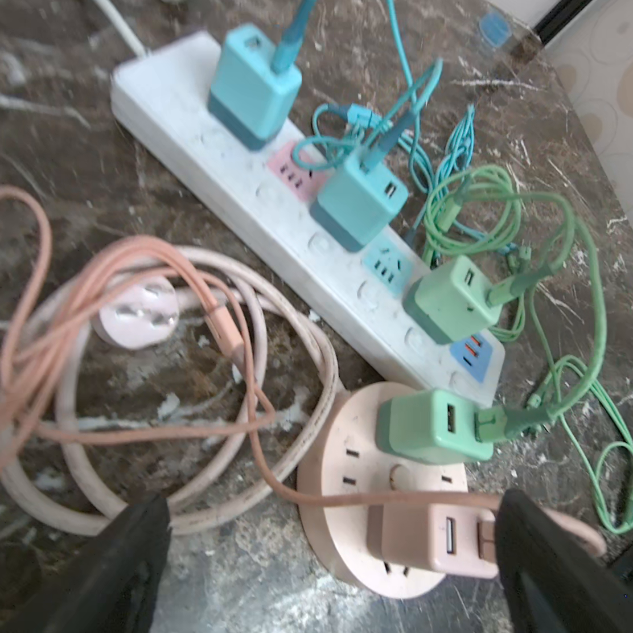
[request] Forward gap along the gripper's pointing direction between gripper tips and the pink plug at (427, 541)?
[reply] Estimated 3.6cm.
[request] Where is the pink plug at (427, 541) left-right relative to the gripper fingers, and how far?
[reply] My estimate is 4.1cm right.
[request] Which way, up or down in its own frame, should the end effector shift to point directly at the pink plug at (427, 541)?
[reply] Shift down.
